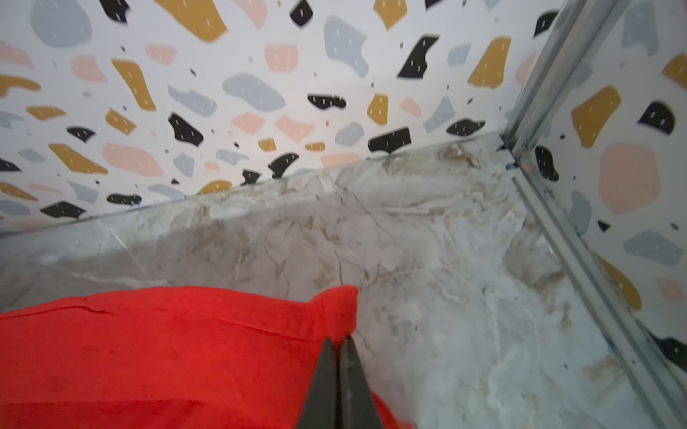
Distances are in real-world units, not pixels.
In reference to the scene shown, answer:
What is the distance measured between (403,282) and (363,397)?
0.177m

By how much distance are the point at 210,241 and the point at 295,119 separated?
0.565 ft

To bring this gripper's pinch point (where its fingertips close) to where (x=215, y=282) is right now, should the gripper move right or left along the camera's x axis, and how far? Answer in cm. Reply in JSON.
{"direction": "left", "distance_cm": 13.5}

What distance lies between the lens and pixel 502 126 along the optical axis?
1.039 feet

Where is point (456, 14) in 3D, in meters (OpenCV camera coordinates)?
(0.104, -0.164, 0.213)

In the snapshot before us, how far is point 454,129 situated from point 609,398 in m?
0.270

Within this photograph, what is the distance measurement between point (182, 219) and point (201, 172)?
0.064m

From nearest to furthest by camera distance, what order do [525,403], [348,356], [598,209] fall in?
[348,356] → [525,403] → [598,209]

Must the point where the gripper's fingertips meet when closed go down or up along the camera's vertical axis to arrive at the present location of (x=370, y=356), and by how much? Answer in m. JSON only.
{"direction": "down", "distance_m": 0.066}

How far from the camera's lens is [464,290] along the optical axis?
0.723 ft

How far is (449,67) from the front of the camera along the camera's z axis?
0.250m

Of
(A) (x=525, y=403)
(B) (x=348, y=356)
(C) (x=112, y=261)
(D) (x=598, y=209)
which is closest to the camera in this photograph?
(B) (x=348, y=356)

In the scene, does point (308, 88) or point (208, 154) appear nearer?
point (308, 88)

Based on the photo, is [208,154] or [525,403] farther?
[208,154]

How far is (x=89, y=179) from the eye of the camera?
0.322 meters

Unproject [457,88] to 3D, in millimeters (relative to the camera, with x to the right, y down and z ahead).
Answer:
(133, -129, 270)

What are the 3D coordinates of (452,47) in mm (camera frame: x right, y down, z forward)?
(111, -151, 235)

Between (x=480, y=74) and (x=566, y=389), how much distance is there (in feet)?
0.896

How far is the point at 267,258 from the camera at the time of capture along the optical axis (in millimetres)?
270

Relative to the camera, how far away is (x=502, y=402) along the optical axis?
0.587ft

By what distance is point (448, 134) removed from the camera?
32.0cm

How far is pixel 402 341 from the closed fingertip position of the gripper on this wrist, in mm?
139

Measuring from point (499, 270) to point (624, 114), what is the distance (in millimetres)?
165

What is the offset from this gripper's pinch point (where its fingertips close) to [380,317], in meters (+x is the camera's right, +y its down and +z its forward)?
(0.039, 0.040, 0.127)

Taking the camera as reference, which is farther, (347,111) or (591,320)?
(347,111)

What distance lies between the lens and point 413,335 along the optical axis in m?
0.210

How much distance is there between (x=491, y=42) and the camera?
234 mm
